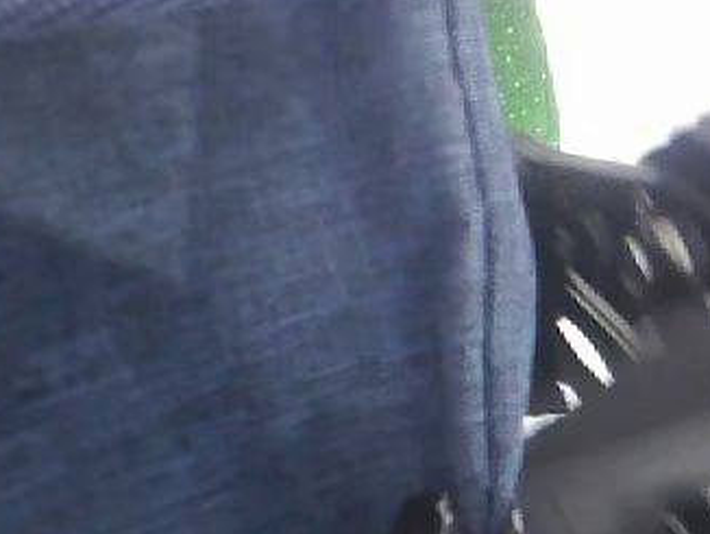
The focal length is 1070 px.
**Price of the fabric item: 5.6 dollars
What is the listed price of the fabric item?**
The fabric item is listed at 5.6 dollars.

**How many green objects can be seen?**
Just one green object is visible.

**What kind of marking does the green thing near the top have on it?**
It is dotted with small pale specks.

**From where this photo was taken, how far away is the point near (90,243)? Report lengths in mm.**
115

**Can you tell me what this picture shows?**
It is a close-up of blue woven fabric with a seam running down its edge, next to shiny black material and a bit of a green object with pale specks against a bright white background.

**How far into the scene is point (288,314), counting from the camera? Report lengths in mm.**
118

**Taking depth into account, what's the distance between point (347,360) and the point near (90,243)? Report lengths in mm.**
30

